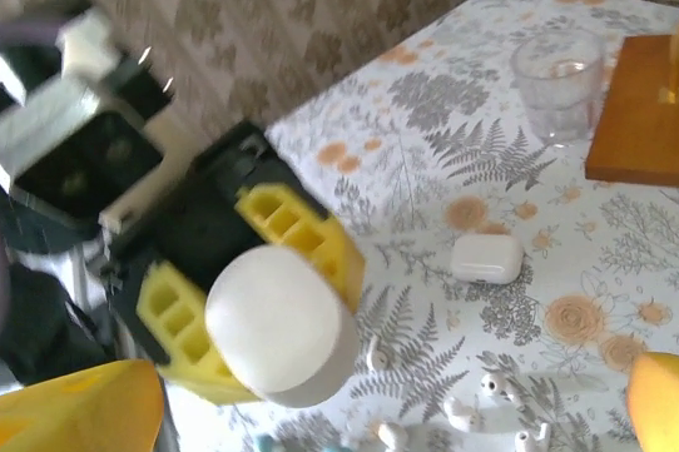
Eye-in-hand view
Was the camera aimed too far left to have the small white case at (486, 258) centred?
yes
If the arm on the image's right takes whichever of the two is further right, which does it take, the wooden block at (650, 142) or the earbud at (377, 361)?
the wooden block
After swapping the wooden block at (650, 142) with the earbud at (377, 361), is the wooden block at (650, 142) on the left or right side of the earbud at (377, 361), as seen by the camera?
left
